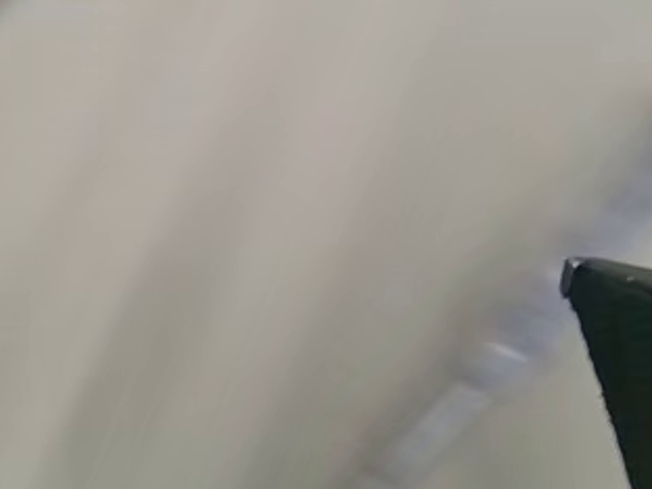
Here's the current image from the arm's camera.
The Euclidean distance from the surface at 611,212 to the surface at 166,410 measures 106 millimetres.
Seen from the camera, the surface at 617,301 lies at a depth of 96 millimetres.
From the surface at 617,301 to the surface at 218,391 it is 105 millimetres.
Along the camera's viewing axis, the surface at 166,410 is 180 millimetres out.
